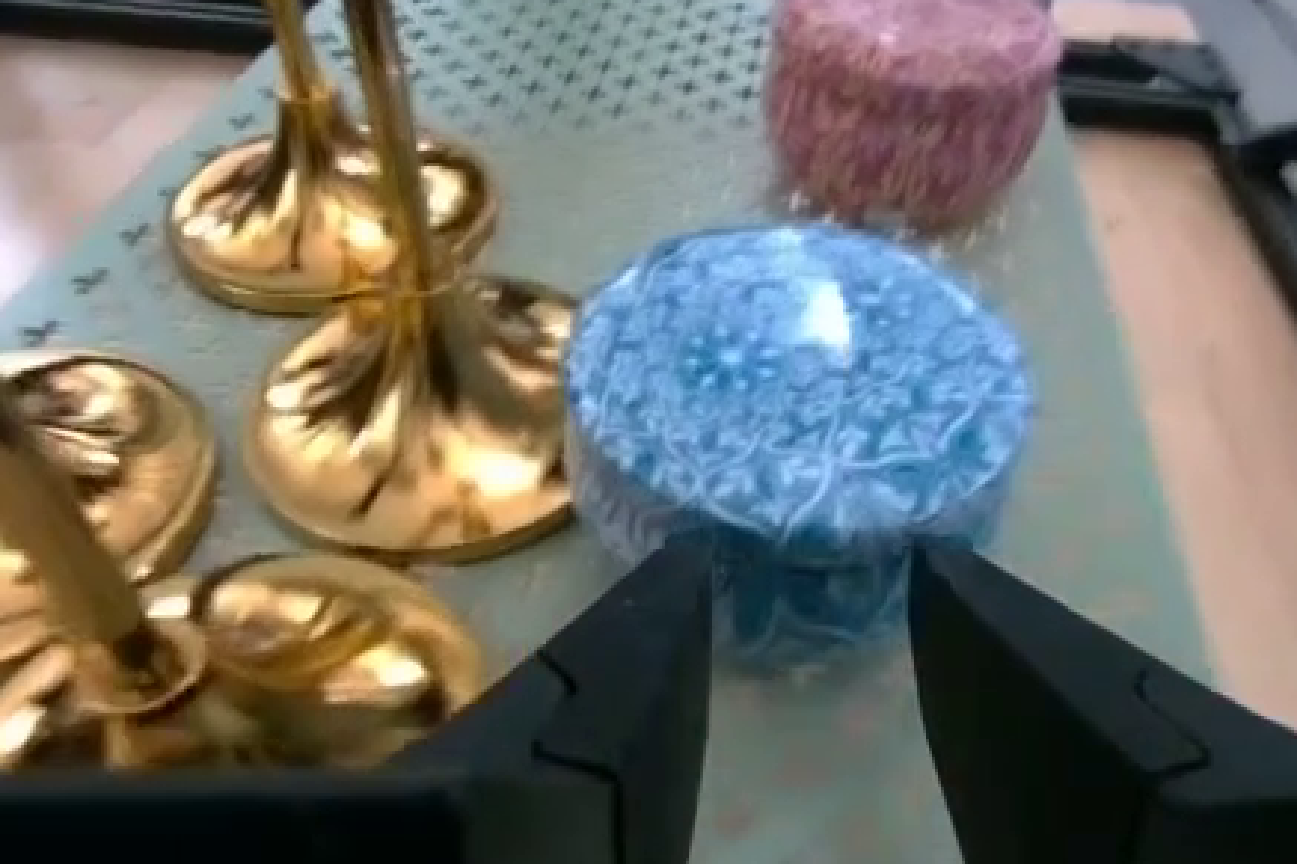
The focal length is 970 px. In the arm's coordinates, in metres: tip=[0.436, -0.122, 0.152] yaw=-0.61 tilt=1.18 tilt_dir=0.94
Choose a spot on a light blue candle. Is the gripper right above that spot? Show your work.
Light blue candle: at (796, 434)
Where the gripper would land: (824, 576)
Error right in the image ~ -0.002 m
Error up in the image ~ 0.018 m
Image right, in the arm's axes = (cos(yaw), sin(yaw)) = (cos(-0.61), sin(-0.61)) = (0.820, -0.573)
Image up, in the arm's axes = (-sin(yaw), cos(yaw)) = (0.573, 0.820)
Move = error right * image right + error up * image up = -0.002 * (0.820, -0.573) + 0.018 * (0.573, 0.820) = (0.009, 0.016) m
Goal = tip + move = (0.436, -0.122) + (0.009, 0.016) = (0.445, -0.106) m
Length of the move = sqrt(0.009**2 + 0.016**2) = 0.018 m
Lined up (within 0.02 m)? 0.018 < 0.02, so yes
